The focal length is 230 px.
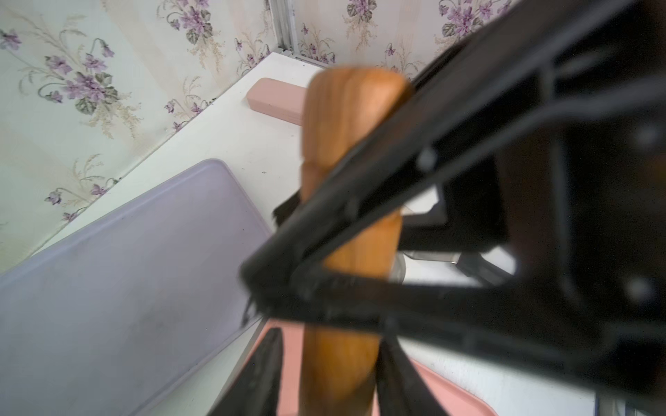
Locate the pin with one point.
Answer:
(338, 374)

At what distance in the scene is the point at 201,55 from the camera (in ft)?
1.52

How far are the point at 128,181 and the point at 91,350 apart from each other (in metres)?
0.26

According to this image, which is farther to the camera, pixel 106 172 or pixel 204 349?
pixel 106 172

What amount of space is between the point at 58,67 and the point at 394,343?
1.648 ft

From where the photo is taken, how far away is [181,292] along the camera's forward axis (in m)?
0.31

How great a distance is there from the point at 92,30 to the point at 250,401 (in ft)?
1.63

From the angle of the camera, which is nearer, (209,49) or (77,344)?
(77,344)

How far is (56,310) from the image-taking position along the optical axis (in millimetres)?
306

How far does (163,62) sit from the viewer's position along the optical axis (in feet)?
1.35

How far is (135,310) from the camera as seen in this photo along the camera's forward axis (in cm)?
30.3

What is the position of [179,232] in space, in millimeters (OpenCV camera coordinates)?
(-228, 39, 354)

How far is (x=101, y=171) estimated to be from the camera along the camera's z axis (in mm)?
394

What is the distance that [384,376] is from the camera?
0.07 metres

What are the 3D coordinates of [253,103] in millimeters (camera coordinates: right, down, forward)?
(-154, -192, 469)

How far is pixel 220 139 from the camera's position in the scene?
0.45 m

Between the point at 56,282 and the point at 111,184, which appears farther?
the point at 111,184

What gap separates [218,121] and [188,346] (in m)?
0.38
